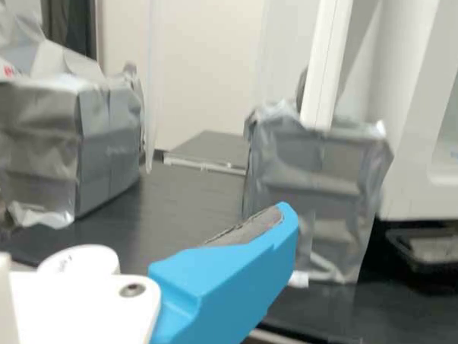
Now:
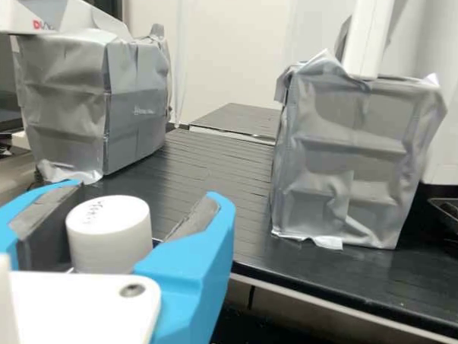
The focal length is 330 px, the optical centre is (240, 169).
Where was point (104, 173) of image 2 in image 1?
[76, 214]
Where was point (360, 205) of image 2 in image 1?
[322, 243]
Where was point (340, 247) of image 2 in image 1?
[306, 284]
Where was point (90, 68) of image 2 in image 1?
[62, 114]
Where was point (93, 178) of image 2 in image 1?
[64, 220]
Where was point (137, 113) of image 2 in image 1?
[110, 153]
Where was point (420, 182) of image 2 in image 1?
[376, 219]
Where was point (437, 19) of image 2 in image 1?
[385, 70]
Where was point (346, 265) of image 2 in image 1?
[311, 302]
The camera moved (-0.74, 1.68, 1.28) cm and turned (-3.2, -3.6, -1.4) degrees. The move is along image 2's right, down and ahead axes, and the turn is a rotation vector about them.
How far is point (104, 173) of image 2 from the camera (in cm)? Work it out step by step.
Match in image 1: (76, 214)
Lens distortion: small
Corrected for the turn = (76, 214) rotated by (3.2, 3.6, 1.4) degrees = (101, 191)
Parallax in y = 191 − 173 = 18 px
Pixels from centre = 191 − 169 = 22 px
Depth = (focal length × move down − pixels from centre × move ahead) / parallax = (330 × 1.68 − 22 × 1.28) / 18 = (554.4 − 28.16) / 18 = 526.24 / 18 = 29.2 cm
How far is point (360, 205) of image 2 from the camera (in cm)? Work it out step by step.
Match in image 1: (322, 243)
Lens distortion: small
Corrected for the turn = (322, 243) rotated by (3.2, 3.6, 1.4) degrees = (342, 227)
Parallax in y = 227 − 205 = 22 px
Pixels from centre = 227 − 169 = 58 px
Depth = (focal length × move down − pixels from centre × move ahead) / parallax = (330 × 1.68 − 58 × 1.28) / 22 = (554.4 − 74.24) / 22 = 480.16 / 22 = 21.8 cm
